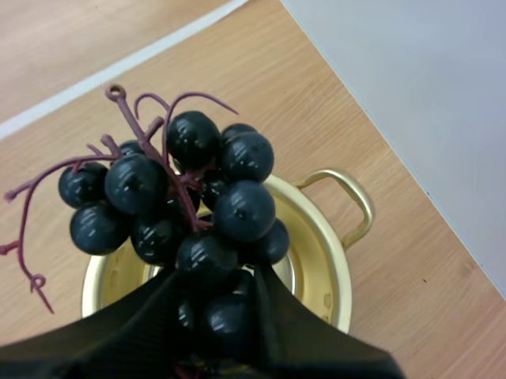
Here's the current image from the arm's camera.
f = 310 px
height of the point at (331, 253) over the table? ~0.075 m
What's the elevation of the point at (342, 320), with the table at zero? ~0.076 m
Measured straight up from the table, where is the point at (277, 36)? ~0.000 m
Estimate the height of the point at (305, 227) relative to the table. ~0.070 m
